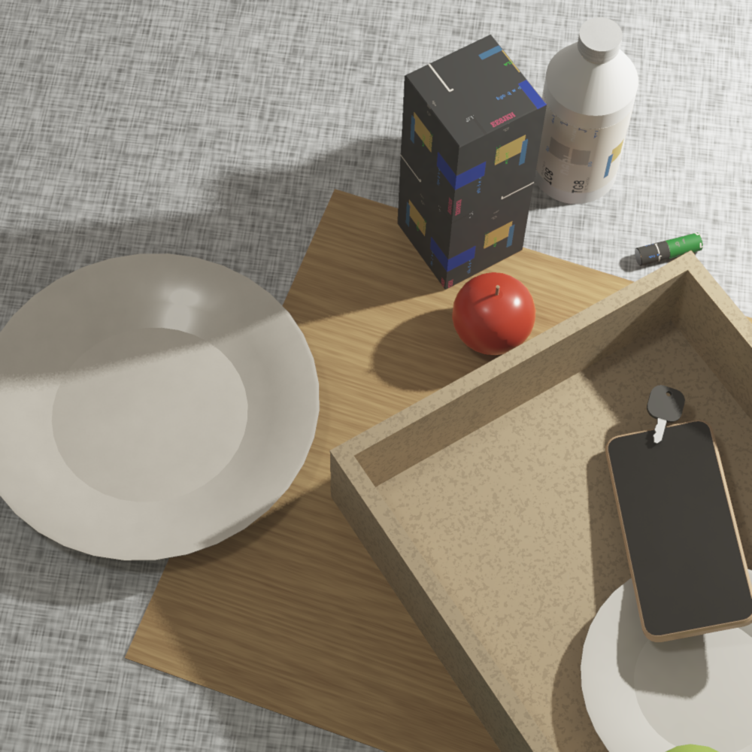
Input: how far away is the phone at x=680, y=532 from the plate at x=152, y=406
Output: Roughly 0.38 m
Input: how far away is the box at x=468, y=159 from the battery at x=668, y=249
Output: Roughly 0.22 m
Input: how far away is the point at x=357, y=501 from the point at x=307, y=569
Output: Roughly 0.07 m
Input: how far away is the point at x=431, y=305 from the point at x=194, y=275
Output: Roughly 0.18 m
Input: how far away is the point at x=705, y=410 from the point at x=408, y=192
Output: Roughly 0.27 m
